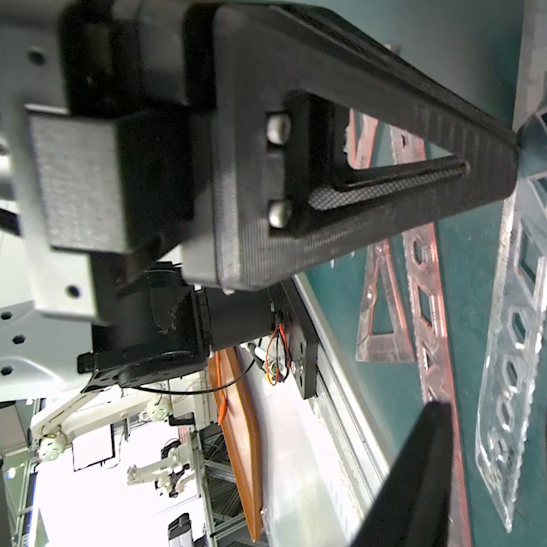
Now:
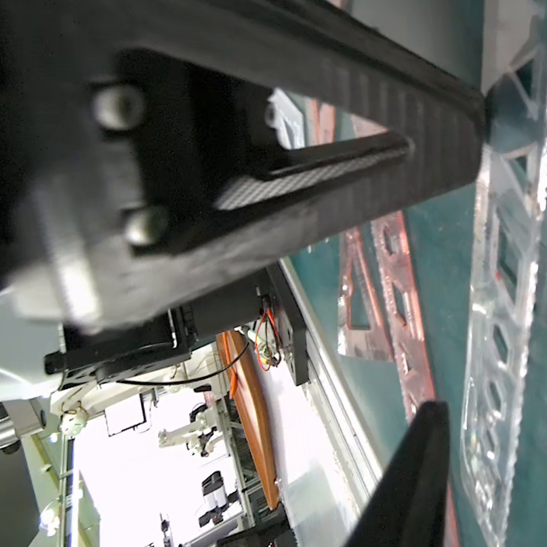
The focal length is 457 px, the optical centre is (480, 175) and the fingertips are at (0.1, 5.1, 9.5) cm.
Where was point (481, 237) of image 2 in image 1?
[506, 242]
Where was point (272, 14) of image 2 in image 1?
[381, 70]
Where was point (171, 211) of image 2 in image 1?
[293, 205]
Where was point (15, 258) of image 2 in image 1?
[189, 232]
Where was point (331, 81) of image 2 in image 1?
[418, 118]
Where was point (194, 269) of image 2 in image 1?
[307, 248]
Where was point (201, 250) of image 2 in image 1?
[314, 234]
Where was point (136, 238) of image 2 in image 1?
[274, 222]
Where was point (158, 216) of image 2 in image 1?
[287, 208]
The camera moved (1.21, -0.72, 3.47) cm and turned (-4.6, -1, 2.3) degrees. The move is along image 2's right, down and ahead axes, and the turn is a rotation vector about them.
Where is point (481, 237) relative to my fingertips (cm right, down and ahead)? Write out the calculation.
Match in image 1: (506, 242)
Lens distortion: small
Corrected for the turn = (506, 242) rotated by (4.6, 1, -2.3) degrees = (516, 204)
Disparity in x = 516 - 481 = 35 px
Pixels from centre = 516 - 480 = 36 px
Depth = (focal length × move right - pixels from centre × move ahead) / disparity = (457 × 1.21 - 36 × 3.47) / 35 = (552.97 - 124.92) / 35 = 428.05 / 35 = 12.2 cm
Right of the camera ≈ 0.0 cm
Down from the camera ≈ 1.5 cm
Offset = (right, down, depth) - fingertips = (0.0, 1.5, 12.2) - (0.1, 5.1, 9.5) = (-0.1, -3.6, 2.7) cm
Between the fingers? no
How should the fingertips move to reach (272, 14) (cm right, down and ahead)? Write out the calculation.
Match in image 1: (381, 70)
Lens distortion: small
Corrected for the turn = (381, 70) rotated by (4.6, 1, -2.3) degrees = (382, 35)
Disparity in x = 382 - 272 = 110 px
Pixels from centre = 382 - 480 = -98 px
Depth = (focal length × move right - pixels from centre × move ahead) / disparity = (457 × 1.21 - (-98) × 3.47) / 110 = (552.97 - (-340.06)) / 110 = 893.03 / 110 = 8.1 cm
Right of the camera ≈ -3.7 cm
Down from the camera ≈ -2.7 cm
Offset = (right, down, depth) - fingertips = (-3.7, -2.7, 8.1) - (0.1, 5.1, 9.5) = (-3.8, -7.8, -1.4) cm
Between the fingers? no
